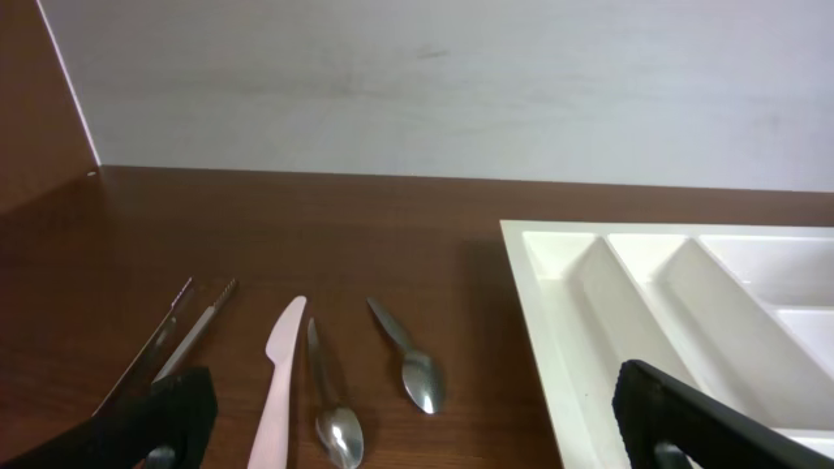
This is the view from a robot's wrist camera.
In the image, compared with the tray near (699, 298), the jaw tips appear lower.
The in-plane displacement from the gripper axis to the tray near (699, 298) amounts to 24.3 cm right and 13.7 cm down.
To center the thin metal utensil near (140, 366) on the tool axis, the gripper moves 20.7 cm left and 15.3 cm down.
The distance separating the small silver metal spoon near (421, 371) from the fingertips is 20.1 cm.
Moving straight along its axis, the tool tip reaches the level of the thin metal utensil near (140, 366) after 16.5 cm.
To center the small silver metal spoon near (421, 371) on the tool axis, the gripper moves 0.2 cm right and 13.7 cm down.
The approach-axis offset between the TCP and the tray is 23.2 cm.
